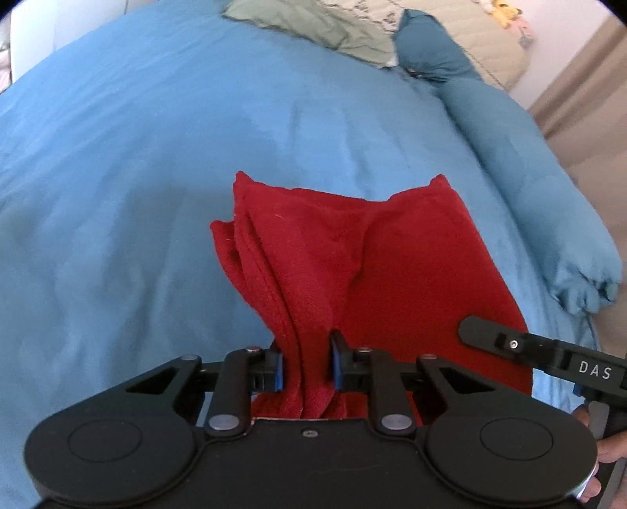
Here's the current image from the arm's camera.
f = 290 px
What depth does the camera see the surface at (208, 381) at? Give it in centimetres. Round it.
Answer: about 9 cm
What's the depth of the surface at (322, 362) in this frame? Give it in centimetres. Round it.
Answer: about 14 cm
Please compute the straight-line distance between the surface at (322, 362) and the surface at (399, 371). Give it in centimetres. Round it.
Answer: about 5 cm
How far from the camera would you say the surface at (399, 371) is? Give it in centimetres. Round it.
Answer: about 9 cm
what depth is the surface at (293, 170) at
Give it in centimetres. Round it.
Answer: about 38 cm
I want to know how far the surface at (115, 149) is from the camera. Give it in centimetres. Round it.
Answer: about 28 cm
